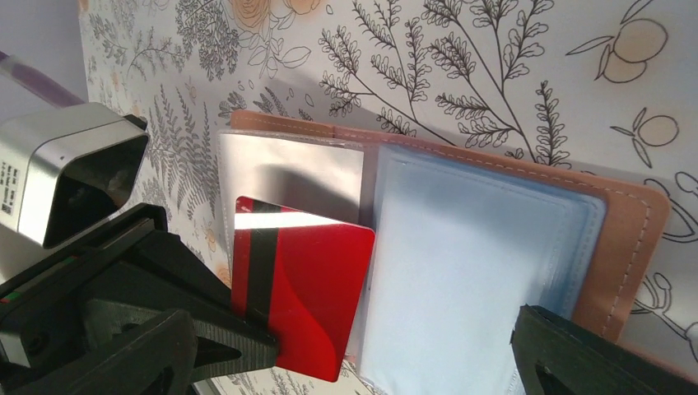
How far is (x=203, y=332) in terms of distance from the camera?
150mm

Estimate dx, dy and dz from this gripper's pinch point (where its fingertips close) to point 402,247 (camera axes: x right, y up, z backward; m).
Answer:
(0.016, 0.018, -0.025)

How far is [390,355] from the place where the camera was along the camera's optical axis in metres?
0.13

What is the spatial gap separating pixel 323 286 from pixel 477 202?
0.233 ft

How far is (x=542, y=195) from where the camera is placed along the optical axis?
89mm

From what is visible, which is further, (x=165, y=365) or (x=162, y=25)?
(x=162, y=25)

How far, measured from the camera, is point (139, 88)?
302 mm

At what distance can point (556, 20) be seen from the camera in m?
0.09

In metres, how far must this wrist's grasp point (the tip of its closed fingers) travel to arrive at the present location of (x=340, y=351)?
0.07

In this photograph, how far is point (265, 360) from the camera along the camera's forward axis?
15.7 cm

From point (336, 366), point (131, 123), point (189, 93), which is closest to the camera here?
point (131, 123)

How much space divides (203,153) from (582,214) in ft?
0.73

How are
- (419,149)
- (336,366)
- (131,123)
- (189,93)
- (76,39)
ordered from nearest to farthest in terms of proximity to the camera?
(419,149), (131,123), (336,366), (189,93), (76,39)

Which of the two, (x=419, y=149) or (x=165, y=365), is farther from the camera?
(x=419, y=149)

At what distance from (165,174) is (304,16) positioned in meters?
0.21

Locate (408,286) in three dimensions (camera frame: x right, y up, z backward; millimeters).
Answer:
(20, -30, -121)

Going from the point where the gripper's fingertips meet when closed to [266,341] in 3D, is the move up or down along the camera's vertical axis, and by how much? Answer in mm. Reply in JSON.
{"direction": "down", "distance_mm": 28}

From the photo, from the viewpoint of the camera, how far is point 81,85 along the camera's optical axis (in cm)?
45.2

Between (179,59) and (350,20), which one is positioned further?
(179,59)

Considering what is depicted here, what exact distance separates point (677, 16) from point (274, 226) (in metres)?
0.12

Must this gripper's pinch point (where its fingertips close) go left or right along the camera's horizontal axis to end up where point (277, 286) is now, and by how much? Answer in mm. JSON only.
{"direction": "left", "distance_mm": 32}

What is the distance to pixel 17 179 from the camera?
0.11 m

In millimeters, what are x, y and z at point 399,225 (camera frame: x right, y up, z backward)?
(17, -8, -119)

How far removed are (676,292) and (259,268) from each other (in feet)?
0.43

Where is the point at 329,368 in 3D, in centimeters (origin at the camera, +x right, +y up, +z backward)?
(-1.0, -7.6, -16.0)

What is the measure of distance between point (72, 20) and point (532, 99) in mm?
529

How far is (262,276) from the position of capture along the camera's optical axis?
0.15 metres
